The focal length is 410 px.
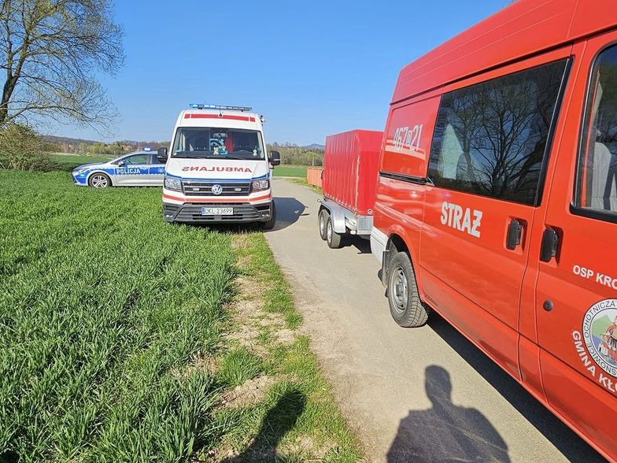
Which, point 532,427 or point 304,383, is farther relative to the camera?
point 304,383

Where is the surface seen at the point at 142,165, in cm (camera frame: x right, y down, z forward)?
(-736, -297, 1985)

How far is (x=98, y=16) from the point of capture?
84.0ft

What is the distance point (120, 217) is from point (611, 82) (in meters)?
10.2

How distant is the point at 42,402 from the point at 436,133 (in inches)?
142

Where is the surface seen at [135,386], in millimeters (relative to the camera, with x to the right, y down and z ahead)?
(-1190, 1096, 3067)

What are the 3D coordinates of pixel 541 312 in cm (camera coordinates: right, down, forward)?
(124, 43, 203)

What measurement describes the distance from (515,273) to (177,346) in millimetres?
2787

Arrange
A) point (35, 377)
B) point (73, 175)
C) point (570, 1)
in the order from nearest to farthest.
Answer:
point (570, 1)
point (35, 377)
point (73, 175)

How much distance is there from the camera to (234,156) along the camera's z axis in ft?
30.4

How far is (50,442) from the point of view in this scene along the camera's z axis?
2.54m

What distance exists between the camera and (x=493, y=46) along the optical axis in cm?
287

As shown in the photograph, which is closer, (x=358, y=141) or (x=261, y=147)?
(x=358, y=141)

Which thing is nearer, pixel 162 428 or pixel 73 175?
pixel 162 428

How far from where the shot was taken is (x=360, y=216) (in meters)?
7.28

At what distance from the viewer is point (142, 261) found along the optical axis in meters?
6.11

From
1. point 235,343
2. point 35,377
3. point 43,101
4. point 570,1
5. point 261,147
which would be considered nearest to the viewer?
point 570,1

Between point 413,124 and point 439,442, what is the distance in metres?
3.09

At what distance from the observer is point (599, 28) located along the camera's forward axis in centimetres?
187

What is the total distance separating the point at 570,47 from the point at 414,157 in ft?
7.02

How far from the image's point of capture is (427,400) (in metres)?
3.15

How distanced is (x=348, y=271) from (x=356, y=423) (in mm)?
4243

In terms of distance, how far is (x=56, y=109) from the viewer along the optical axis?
25737mm
